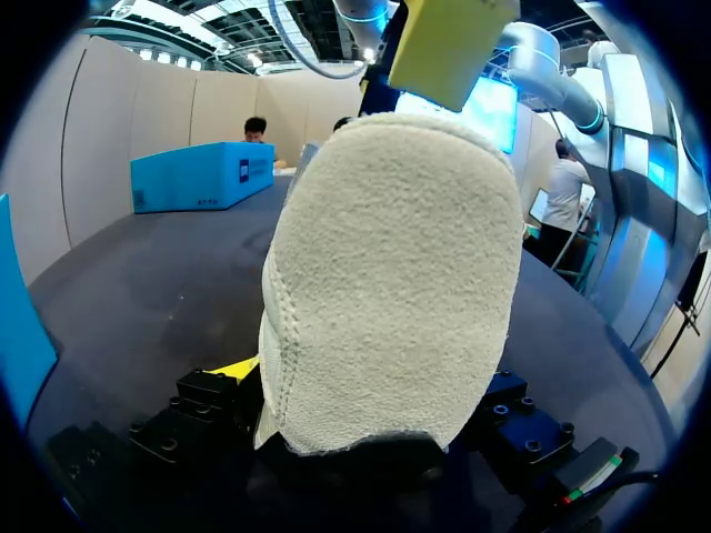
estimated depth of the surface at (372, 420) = 0.047 m.
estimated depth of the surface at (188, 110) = 1.487 m.
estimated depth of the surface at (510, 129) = 1.357 m.
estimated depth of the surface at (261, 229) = 0.332 m.
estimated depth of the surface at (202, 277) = 0.199 m.
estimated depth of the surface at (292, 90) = 1.908 m.
